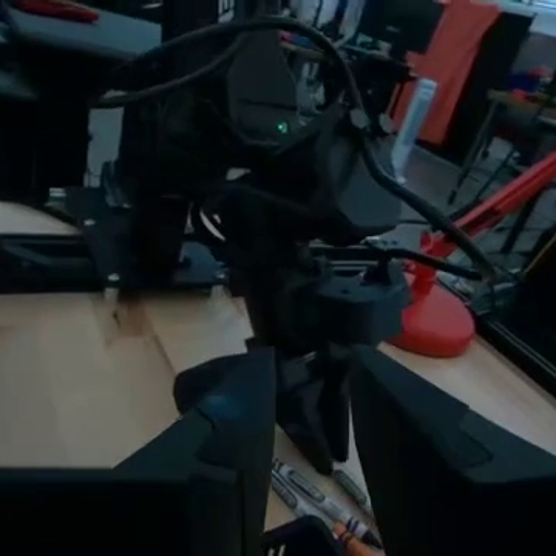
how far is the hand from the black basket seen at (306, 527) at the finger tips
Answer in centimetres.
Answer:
approx. 17.6 centimetres
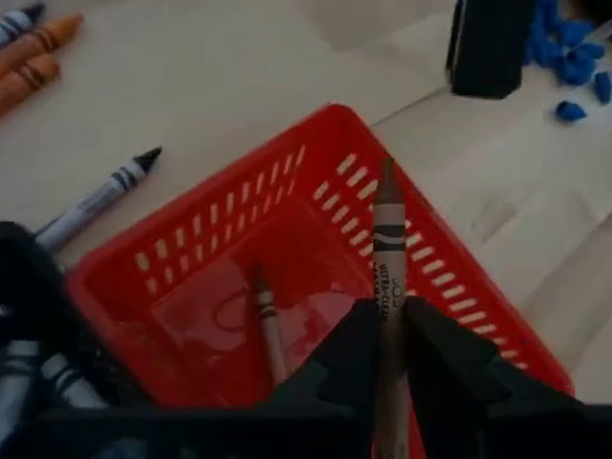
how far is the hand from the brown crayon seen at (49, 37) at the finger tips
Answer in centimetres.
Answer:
approx. 18.8 centimetres
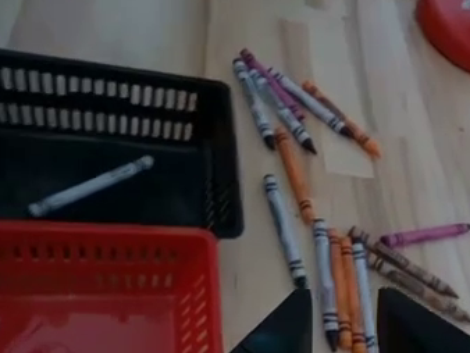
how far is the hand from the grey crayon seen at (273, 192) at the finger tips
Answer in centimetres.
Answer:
approx. 21.0 centimetres
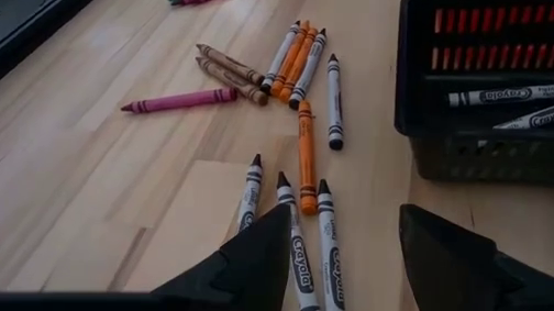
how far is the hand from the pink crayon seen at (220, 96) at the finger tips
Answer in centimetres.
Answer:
approx. 18.3 centimetres
